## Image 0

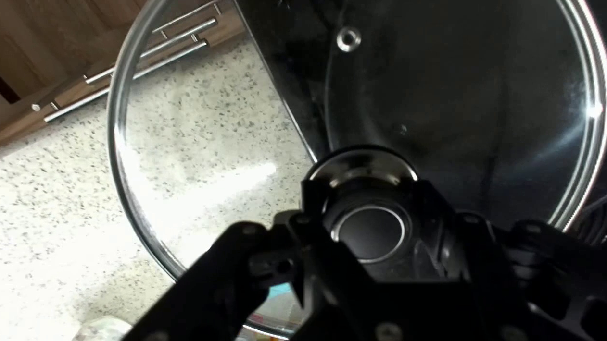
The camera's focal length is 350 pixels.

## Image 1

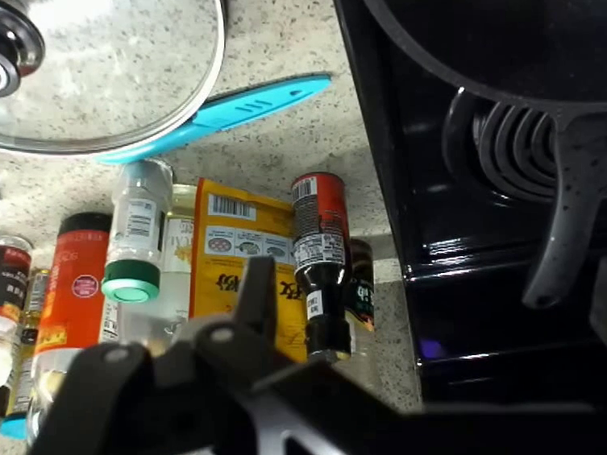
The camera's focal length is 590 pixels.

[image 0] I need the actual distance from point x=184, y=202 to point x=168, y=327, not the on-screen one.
~30.7 cm
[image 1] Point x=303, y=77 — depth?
~41.4 cm
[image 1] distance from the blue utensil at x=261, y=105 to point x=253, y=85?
~1.6 cm
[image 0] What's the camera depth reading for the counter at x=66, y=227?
~37.3 cm
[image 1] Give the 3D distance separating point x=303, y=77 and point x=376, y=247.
~25.4 cm
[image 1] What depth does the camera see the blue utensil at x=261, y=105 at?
~43.0 cm
